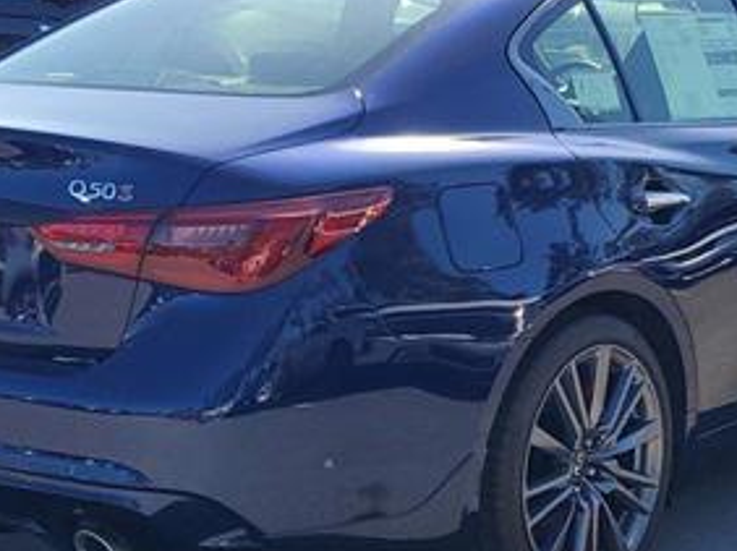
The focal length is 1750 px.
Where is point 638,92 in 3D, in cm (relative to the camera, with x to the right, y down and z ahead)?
(67, -46, 436)

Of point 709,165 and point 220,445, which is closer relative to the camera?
point 220,445

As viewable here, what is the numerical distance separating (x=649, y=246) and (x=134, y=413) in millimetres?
1377

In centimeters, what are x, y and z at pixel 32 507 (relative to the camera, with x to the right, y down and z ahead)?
(-67, 46, 348)

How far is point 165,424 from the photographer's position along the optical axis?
3358mm

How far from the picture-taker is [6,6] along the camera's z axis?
34.1ft

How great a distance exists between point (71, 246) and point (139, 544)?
0.60 metres

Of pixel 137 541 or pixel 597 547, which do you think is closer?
pixel 137 541

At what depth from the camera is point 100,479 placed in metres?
3.40

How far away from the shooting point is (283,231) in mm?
3422

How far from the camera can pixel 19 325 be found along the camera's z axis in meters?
3.56

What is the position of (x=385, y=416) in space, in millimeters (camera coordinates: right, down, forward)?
(35, 287, 3552)

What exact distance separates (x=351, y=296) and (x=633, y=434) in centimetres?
103

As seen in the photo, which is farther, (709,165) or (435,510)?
(709,165)

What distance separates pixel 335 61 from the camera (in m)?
4.02

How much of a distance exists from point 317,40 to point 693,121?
101 cm

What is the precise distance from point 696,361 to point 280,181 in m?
1.37

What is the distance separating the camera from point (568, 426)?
4014 mm

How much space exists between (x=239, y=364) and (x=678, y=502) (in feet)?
6.63

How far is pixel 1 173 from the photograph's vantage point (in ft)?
11.8

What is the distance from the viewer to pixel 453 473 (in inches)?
145
